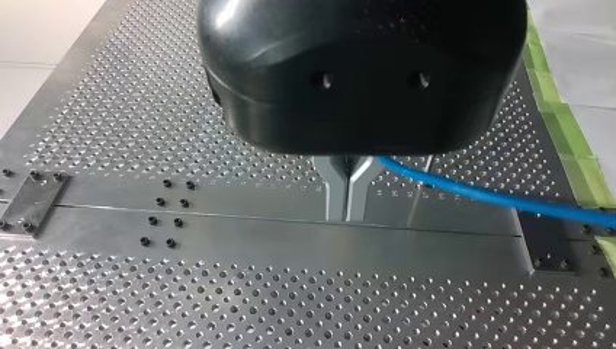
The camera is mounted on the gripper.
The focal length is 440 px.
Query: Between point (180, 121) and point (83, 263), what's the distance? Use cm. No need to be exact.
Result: 25
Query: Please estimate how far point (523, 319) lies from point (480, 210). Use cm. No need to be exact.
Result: 14
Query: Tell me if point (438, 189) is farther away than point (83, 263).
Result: Yes
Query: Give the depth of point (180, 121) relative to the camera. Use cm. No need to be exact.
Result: 66
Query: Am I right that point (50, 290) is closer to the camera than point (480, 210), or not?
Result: Yes
